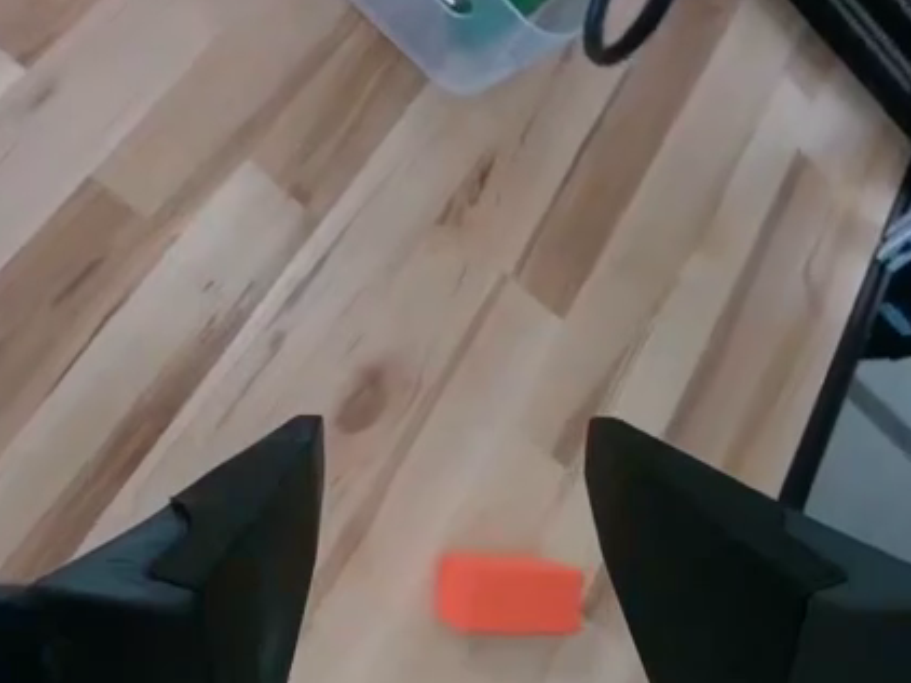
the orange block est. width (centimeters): 3.3
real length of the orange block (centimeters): 6.5
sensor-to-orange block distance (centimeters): 31.1
